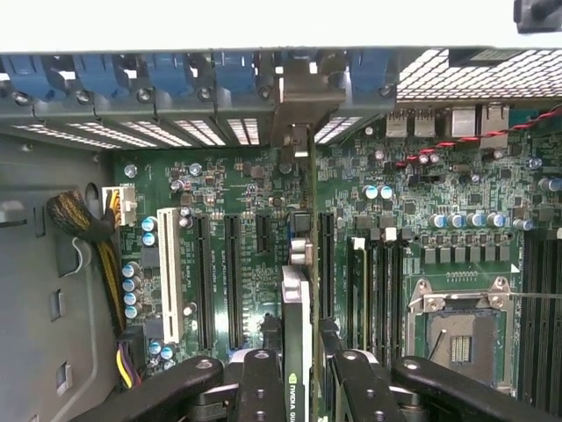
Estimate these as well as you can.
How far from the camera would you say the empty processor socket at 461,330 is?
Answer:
24.0 cm
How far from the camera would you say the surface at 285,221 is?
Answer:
23.0 cm
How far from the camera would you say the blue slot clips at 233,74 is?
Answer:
10.6 cm
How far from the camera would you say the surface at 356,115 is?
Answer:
13.0 cm
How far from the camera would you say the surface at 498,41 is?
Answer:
7.9 cm
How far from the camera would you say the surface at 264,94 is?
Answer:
11.9 cm
